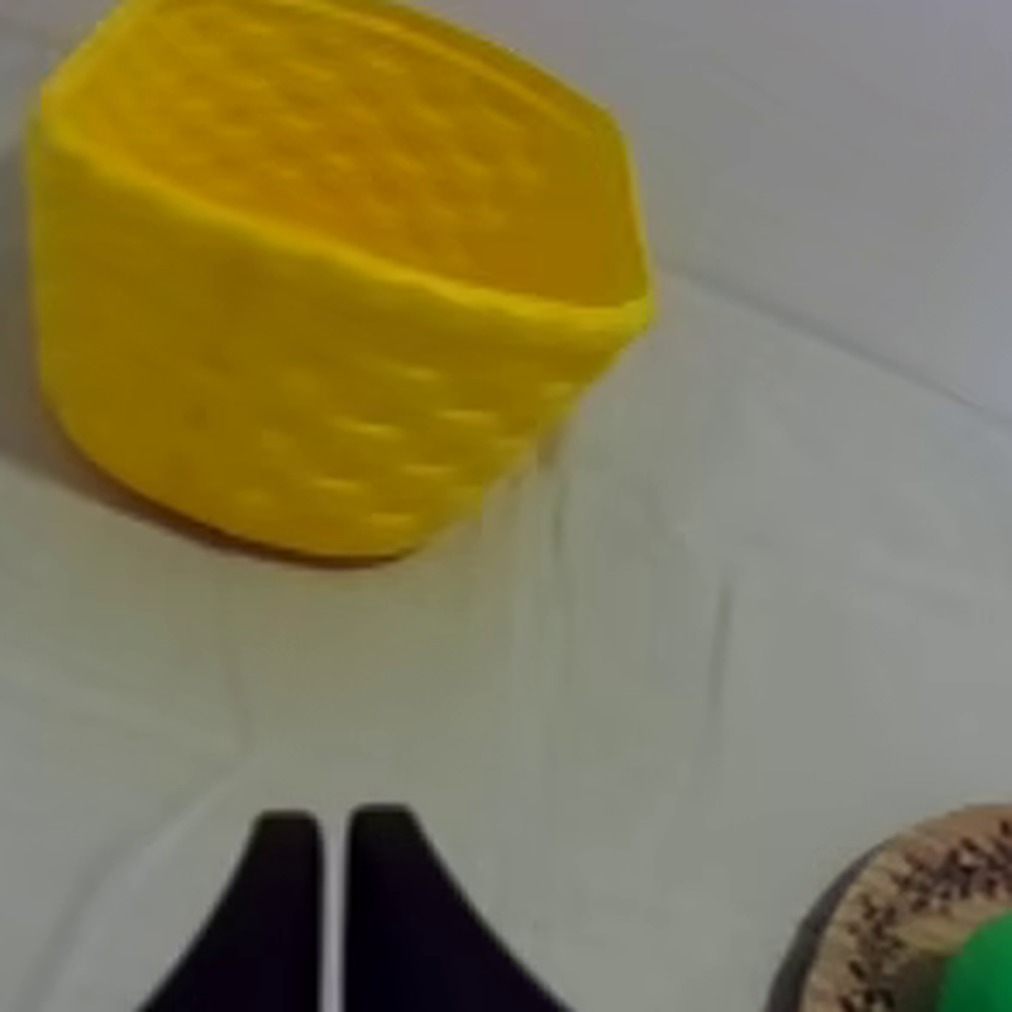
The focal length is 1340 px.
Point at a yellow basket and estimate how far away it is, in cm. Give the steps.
Pixel: (297, 411)
Edges: (25, 139), (583, 392)
Size in pixels = √((583 - 25)² + (392 - 139)²) = 613 px
Physical size ≈ 18.0 cm
Distance from the camera = focal length · physical size / size in pixels = 1340 · 18.0 / 613 = 39.3 cm
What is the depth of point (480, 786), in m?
0.392
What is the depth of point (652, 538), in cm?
50.7
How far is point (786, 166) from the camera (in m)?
0.630
